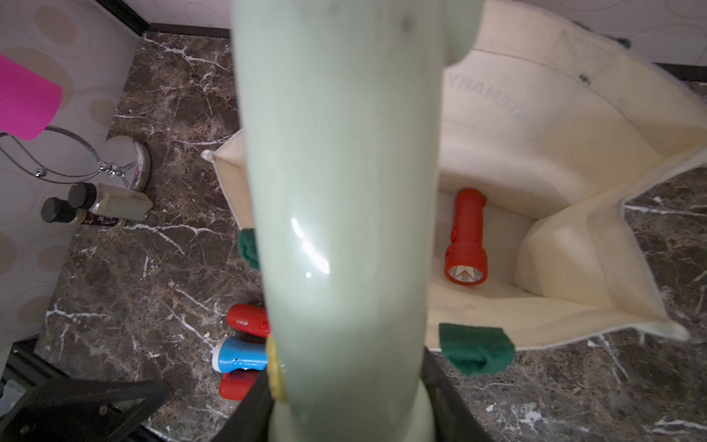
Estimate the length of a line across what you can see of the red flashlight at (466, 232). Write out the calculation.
True span ≈ 12.1 cm
Opposite edges: (466, 188), (466, 285)
Apparent span = 285 - 188 = 97 px
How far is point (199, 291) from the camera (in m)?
0.447
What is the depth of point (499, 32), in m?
0.178
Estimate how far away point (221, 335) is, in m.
0.425
